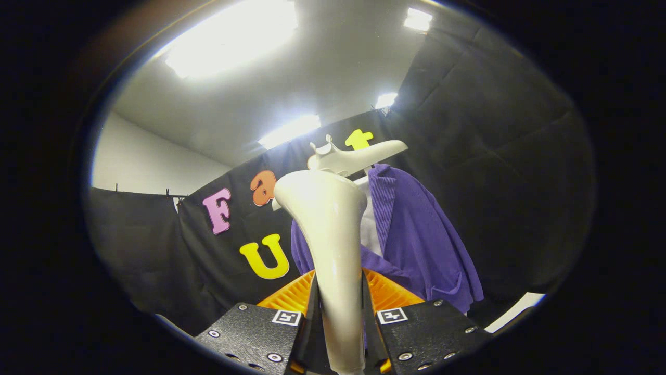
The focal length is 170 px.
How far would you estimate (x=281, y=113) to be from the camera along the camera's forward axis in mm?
2069

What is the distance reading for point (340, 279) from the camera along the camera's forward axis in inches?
4.05

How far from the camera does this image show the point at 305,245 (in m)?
0.345

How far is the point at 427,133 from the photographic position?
786 millimetres

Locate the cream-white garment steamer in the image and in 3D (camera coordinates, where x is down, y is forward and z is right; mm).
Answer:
(330, 234), at (32, 115, -5)

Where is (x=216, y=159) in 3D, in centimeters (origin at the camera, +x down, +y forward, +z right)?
(-64.2, 220.5, -194.6)

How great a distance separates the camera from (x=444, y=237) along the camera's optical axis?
0.909 ft

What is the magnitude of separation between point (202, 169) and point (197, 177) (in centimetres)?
22.3

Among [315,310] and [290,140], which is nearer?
[315,310]

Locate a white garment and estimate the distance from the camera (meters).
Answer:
(370,219), 0.341 meters

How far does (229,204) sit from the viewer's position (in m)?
0.939

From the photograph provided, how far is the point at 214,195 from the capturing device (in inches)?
36.98

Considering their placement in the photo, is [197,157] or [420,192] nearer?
[420,192]

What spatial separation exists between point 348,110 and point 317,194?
3.061 metres

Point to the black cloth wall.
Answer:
(494, 130)

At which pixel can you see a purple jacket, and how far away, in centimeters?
[416,239], 29.6 centimeters

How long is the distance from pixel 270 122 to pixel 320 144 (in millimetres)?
1652

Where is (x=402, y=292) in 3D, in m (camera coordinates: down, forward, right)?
(0.071, 0.084, 0.041)

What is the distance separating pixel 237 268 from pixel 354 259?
3.514 ft

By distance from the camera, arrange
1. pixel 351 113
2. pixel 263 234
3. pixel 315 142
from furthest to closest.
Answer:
pixel 351 113 > pixel 315 142 > pixel 263 234

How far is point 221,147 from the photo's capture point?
6.654ft

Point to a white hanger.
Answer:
[359,155]
